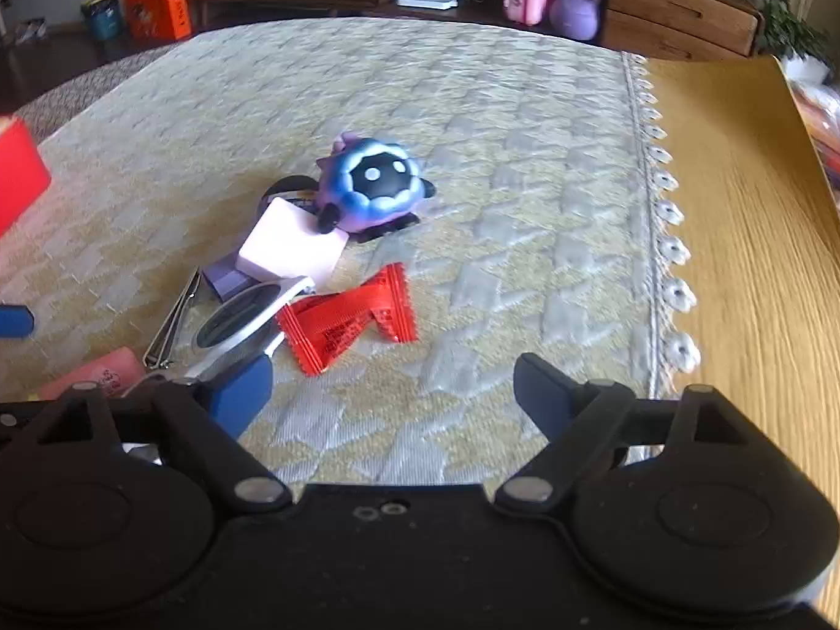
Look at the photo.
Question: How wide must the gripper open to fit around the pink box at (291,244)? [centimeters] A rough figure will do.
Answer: It measures about 4 cm.

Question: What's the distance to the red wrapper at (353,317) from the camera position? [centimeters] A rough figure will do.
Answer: Looks like 18 cm.

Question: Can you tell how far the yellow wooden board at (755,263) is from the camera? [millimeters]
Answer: Somewhere near 216 mm.

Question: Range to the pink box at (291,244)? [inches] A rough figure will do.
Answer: That's 8 in.

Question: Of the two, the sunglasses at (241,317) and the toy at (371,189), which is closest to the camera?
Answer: Closer: the sunglasses

